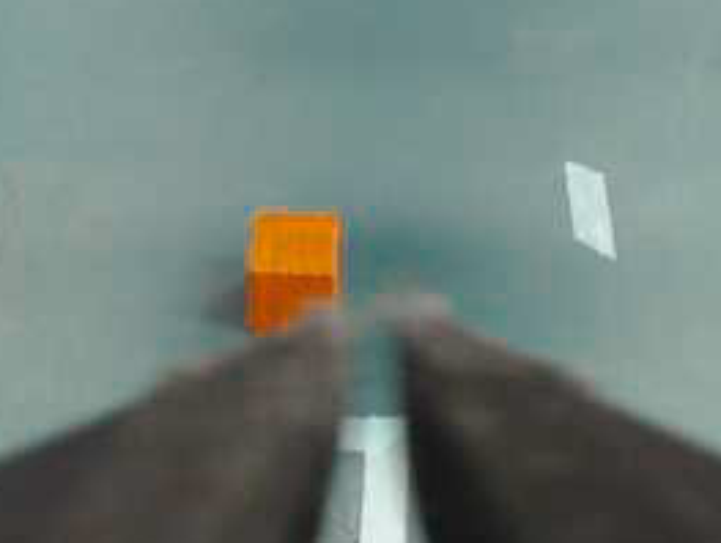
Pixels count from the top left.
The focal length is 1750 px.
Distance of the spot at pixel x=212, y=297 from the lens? Around 0.510 m.
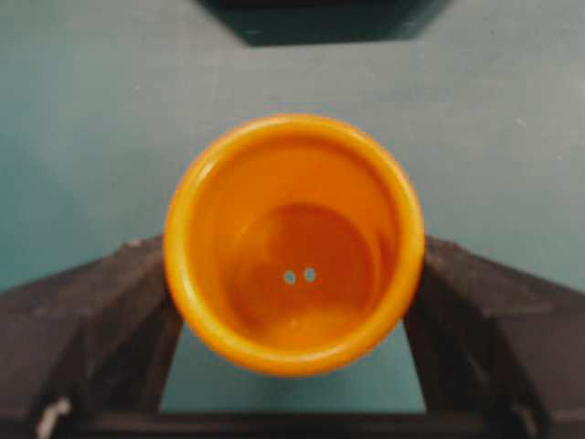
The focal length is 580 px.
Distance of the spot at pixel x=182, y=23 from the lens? Around 0.252 m.
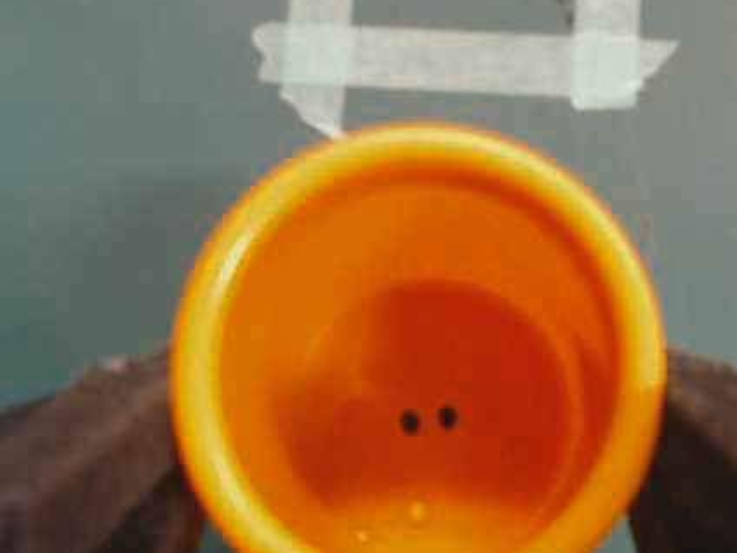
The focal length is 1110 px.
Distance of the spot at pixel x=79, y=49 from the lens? Around 0.210 m.
